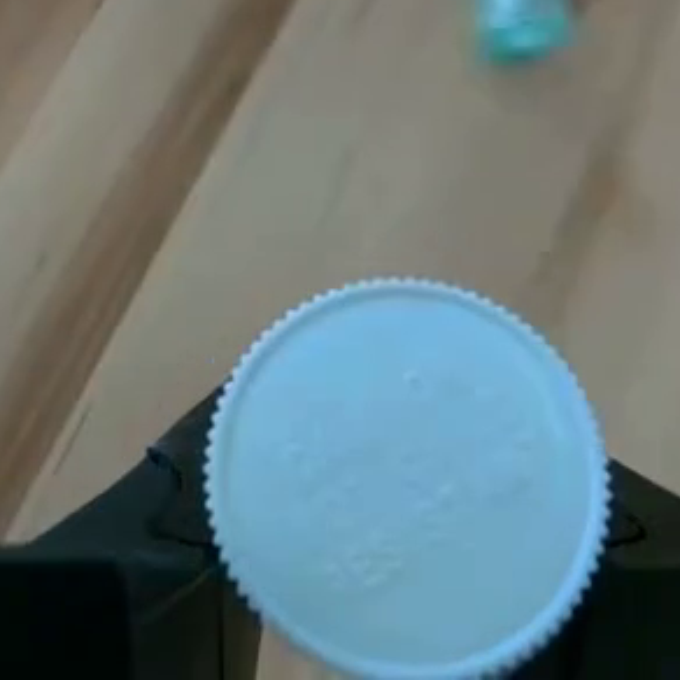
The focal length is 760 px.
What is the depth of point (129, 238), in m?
0.186
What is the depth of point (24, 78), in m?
0.191
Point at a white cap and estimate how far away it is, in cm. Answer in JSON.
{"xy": [411, 478], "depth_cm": 6.0}
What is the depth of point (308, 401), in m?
0.063
